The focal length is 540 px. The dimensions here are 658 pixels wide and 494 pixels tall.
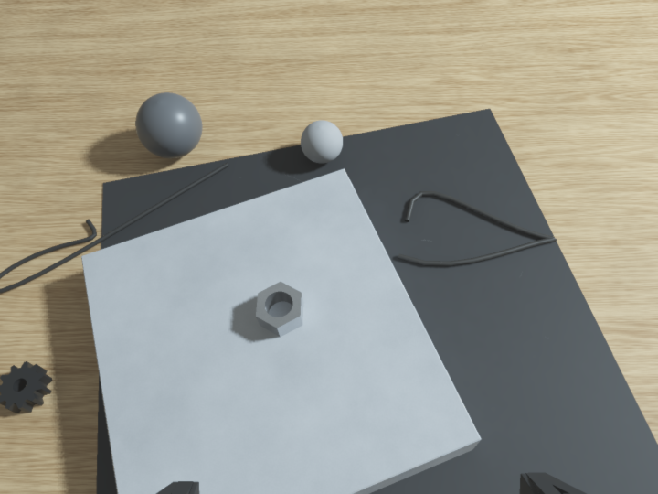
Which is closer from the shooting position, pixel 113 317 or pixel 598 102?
pixel 113 317

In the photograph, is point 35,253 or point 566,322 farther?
point 35,253

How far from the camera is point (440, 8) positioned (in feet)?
2.089

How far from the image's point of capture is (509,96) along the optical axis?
558 millimetres

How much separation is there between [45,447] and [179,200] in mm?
231

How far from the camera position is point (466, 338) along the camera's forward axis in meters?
0.426

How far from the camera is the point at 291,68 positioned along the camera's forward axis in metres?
0.599

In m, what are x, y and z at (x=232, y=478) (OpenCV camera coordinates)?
(-0.062, 0.148, 0.349)

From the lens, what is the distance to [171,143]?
0.499 metres

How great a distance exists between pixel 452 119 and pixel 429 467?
33.2cm

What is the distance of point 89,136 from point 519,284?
445 millimetres

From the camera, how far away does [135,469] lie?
1.165 feet

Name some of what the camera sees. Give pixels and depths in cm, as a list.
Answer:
- gear (27, 394): 41.0 cm
- ball (322, 142): 49.3 cm
- box (253, 382): 38.1 cm
- nut (277, 296): 40.4 cm

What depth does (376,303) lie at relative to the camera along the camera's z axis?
40.7cm

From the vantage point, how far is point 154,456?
35.9 centimetres

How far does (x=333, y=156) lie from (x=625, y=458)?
331 mm

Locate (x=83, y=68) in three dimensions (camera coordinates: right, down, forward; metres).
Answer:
(-0.279, -0.203, 0.619)
